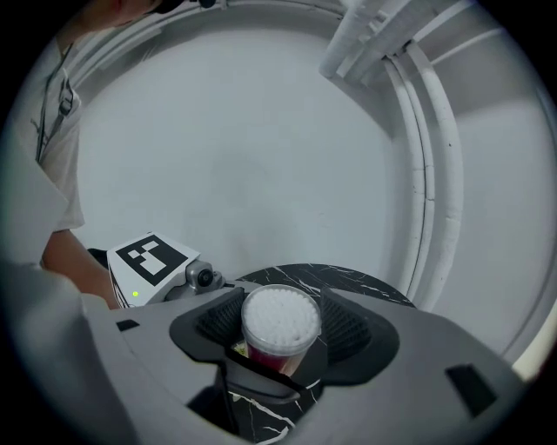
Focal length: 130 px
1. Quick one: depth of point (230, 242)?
28.7 in.
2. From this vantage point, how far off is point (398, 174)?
30.1 in.
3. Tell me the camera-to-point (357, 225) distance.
31.8 in.
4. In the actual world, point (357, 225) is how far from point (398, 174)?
21.3 in.
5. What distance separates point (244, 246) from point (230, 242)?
3.5 in.
